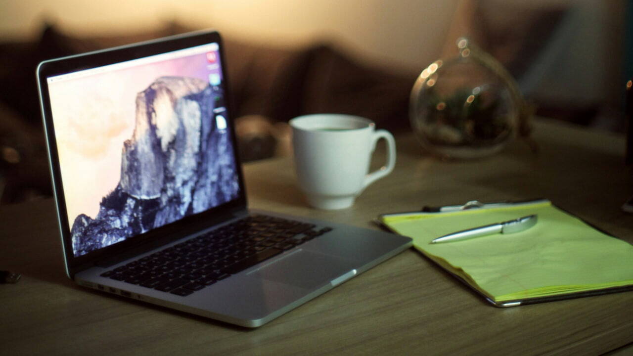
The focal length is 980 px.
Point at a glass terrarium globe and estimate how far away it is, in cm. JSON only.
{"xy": [464, 107], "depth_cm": 130.2}
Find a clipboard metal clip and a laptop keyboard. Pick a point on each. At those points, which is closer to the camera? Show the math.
Clipboard metal clip: at (474, 205), depth: about 111.2 cm
Laptop keyboard: at (216, 254), depth: about 96.6 cm
Compare the depths: 96.6 < 111.2
Closer to the camera: laptop keyboard
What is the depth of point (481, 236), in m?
1.021
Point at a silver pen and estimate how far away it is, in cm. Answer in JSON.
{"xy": [491, 229], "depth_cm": 102.1}
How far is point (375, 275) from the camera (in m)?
0.944
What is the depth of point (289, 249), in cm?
98.2
